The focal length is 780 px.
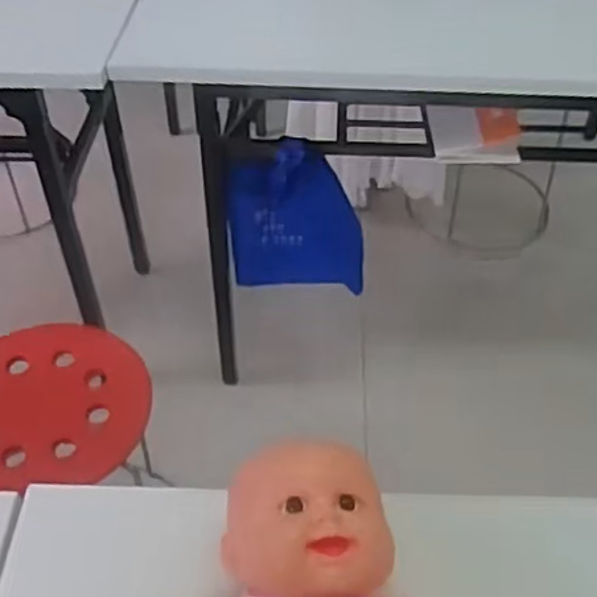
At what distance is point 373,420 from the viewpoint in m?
2.230

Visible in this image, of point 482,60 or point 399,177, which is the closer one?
point 482,60

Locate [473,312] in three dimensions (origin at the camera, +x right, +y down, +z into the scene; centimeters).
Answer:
(47.7, 3.8, 213.7)

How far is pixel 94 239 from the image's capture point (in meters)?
1.858

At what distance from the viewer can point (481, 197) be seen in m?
2.105

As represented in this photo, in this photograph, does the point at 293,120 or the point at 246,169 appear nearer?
the point at 246,169

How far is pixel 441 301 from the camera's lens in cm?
213.6

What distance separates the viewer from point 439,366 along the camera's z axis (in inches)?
85.38

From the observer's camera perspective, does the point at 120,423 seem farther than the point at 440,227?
No

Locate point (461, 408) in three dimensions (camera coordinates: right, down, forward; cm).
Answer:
(44.7, 30.2, 214.9)

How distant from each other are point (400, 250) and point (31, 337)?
3.956 feet

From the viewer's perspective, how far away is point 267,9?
1.533m

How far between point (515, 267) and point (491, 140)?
930mm

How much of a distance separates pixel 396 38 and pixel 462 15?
0.440 feet

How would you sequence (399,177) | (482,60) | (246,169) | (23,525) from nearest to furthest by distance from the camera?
(23,525), (246,169), (482,60), (399,177)

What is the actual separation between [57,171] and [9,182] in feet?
2.664

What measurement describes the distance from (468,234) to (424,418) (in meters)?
0.524

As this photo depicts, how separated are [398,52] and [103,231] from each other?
2.664 feet

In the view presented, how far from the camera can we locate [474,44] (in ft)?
4.985

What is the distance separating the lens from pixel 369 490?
542 millimetres

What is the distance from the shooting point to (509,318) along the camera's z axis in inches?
83.57

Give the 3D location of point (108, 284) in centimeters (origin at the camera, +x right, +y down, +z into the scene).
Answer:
(-46.8, -3.4, 192.0)

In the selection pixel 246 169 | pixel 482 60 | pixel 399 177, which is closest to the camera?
pixel 246 169
